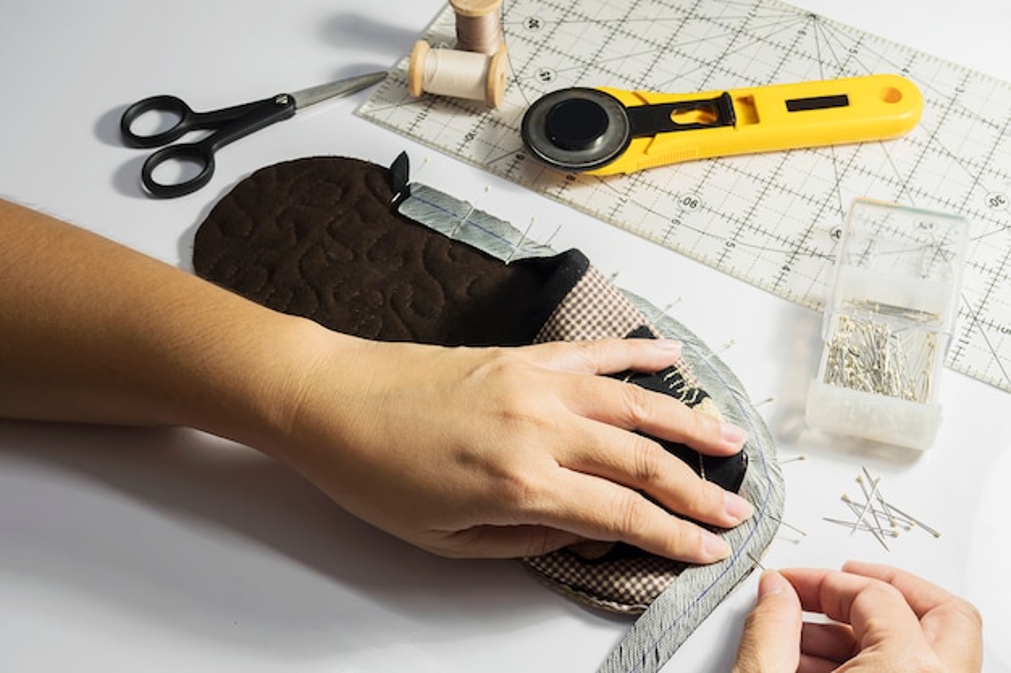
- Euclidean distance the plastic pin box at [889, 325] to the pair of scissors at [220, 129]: 30.4 centimeters.
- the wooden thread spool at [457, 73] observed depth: 76.4 centimeters.
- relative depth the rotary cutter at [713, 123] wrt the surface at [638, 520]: 12.6 centimeters.
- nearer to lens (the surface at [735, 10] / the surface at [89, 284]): The surface at [89, 284].
